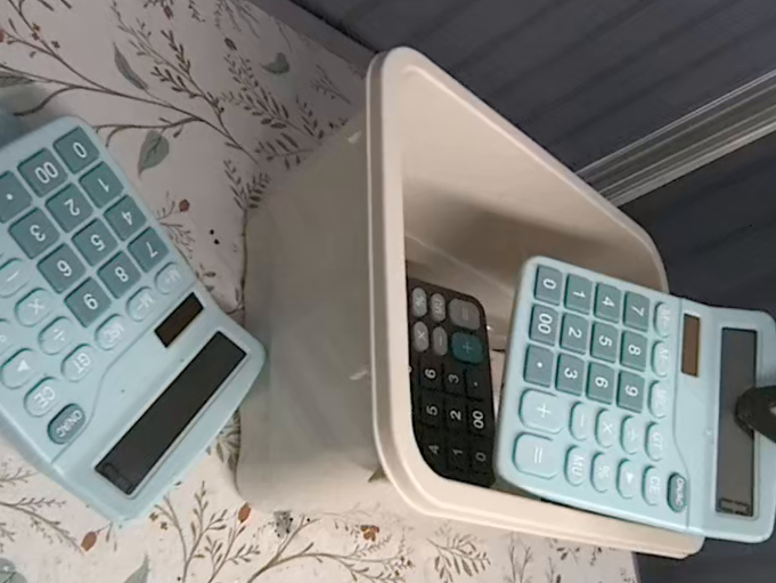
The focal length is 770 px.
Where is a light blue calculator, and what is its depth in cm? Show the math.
Pixel: (628, 371)
Edge pixels: (620, 517), (671, 297)
Apparent span = √((671 - 620)² + (517 - 297)²) = 226 px
Actual span ≈ 11.6 cm
Distance = focal length · actual span / apparent span = 770 · 11.6 / 226 = 39.5 cm
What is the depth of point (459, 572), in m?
0.522
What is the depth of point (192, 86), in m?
0.457
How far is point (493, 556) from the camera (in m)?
0.553
